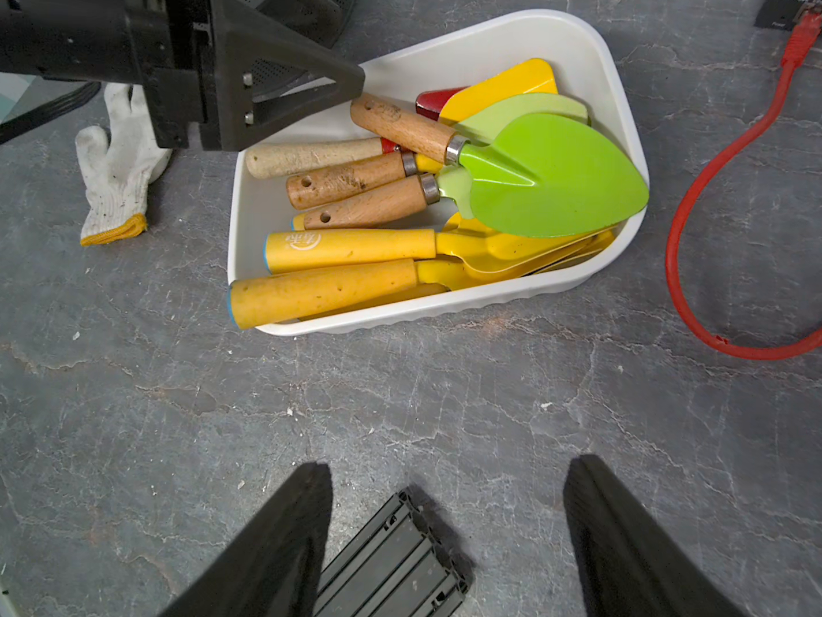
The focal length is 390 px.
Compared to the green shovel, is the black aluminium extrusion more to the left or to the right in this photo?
left
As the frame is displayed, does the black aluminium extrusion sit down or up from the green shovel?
down
